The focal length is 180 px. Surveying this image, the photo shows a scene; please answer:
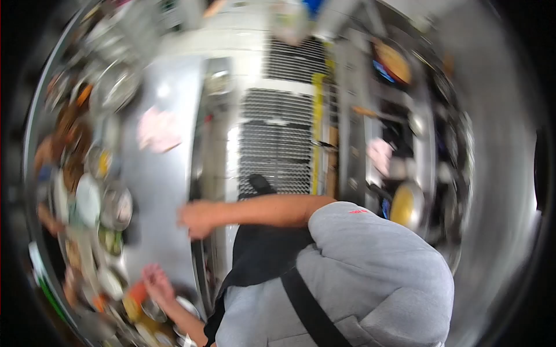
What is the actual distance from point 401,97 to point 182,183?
1124 millimetres

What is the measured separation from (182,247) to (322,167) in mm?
1129

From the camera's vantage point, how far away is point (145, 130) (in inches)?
18.75

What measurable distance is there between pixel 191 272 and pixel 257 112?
120.1cm

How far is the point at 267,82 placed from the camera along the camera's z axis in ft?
4.513

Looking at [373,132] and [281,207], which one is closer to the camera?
[281,207]

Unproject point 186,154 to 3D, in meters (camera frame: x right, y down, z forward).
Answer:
(-0.293, -0.049, 0.520)

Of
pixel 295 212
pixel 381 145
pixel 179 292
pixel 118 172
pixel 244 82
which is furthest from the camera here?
pixel 244 82

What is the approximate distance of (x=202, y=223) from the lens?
0.387m

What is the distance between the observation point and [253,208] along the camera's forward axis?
0.382m

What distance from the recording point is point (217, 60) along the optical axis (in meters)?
0.769

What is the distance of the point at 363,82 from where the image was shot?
0.728m

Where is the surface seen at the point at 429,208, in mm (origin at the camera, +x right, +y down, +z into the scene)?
(803, 207, 663)

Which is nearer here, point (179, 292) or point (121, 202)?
point (121, 202)

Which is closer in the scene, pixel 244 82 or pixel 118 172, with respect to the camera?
pixel 118 172

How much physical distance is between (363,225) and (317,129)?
1.245 metres

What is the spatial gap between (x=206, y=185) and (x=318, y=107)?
41.38 inches

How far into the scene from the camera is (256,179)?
4.498 ft

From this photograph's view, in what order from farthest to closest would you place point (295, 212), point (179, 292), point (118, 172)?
1. point (179, 292)
2. point (118, 172)
3. point (295, 212)

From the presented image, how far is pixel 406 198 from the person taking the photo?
26.00 inches

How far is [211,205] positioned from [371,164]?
25.19 inches

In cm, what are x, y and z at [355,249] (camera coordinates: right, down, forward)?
(9.8, 9.9, 18.9)

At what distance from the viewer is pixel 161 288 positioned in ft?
1.227
